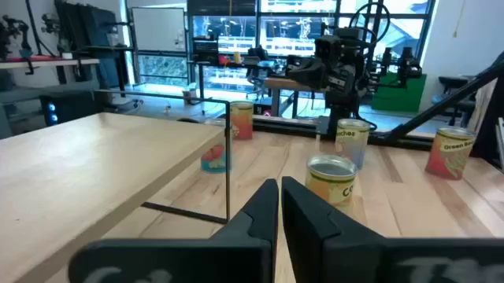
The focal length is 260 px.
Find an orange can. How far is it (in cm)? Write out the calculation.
Location: (242, 107)
Endpoints: (242, 101), (242, 139)
Size in the image = 139 - 101 = 38 px
Physical size: about 10.4 cm
Distance = focal length * physical size / size in the image = 260 * 10.4 / 38 = 71.2 cm
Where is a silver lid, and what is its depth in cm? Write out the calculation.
Location: (333, 160)
Endpoints: (308, 166), (356, 166)
Size in the image = 356 - 308 = 48 px
Physical size: about 6.9 cm
Distance = focal length * physical size / size in the image = 260 * 6.9 / 48 = 37.4 cm
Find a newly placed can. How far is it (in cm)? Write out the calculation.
Location: (453, 141)
Endpoints: (442, 176), (458, 127)
Size in the image = sqrt((458 - 442)^2 + (176 - 127)^2) = 52 px
Physical size: about 10.5 cm
Distance = focal length * physical size / size in the image = 260 * 10.5 / 52 = 52.5 cm
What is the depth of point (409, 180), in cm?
52.6
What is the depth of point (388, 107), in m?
4.162
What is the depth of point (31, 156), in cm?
22.1
